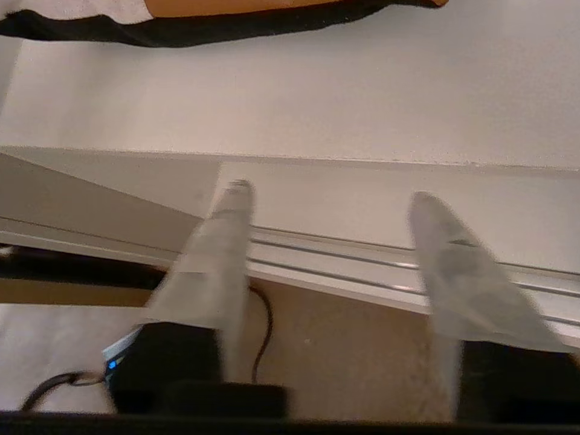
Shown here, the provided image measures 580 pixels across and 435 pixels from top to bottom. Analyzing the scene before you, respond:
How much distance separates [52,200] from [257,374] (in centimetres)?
53.3

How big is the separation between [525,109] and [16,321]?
1.58 m

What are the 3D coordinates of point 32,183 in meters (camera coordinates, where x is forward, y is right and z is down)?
(0.589, -0.388, -0.051)

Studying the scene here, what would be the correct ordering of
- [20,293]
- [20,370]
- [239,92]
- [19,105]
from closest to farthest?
1. [239,92]
2. [19,105]
3. [20,293]
4. [20,370]

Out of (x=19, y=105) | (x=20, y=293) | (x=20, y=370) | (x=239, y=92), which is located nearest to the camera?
(x=239, y=92)

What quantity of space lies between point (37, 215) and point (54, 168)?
0.08m

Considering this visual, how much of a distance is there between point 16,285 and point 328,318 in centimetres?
58.6

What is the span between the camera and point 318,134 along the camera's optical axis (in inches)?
11.13

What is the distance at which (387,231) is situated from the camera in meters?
0.72

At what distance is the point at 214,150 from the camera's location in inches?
12.81

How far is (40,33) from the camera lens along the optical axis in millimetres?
343

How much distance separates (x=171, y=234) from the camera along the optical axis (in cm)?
84.5

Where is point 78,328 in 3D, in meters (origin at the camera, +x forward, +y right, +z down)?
(1.157, -0.627, 0.330)

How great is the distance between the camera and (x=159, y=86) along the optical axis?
373 millimetres

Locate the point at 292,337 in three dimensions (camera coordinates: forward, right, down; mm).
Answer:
(836, 5, 257)

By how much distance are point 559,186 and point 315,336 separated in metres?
0.52

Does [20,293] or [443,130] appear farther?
[20,293]

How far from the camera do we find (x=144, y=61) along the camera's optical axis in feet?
1.28

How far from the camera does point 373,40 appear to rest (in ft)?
0.91

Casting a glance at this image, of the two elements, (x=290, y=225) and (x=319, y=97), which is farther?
(x=290, y=225)

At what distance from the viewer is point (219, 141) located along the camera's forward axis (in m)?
0.33

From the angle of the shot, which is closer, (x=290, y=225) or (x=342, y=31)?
(x=342, y=31)

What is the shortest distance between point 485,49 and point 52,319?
1.39 metres
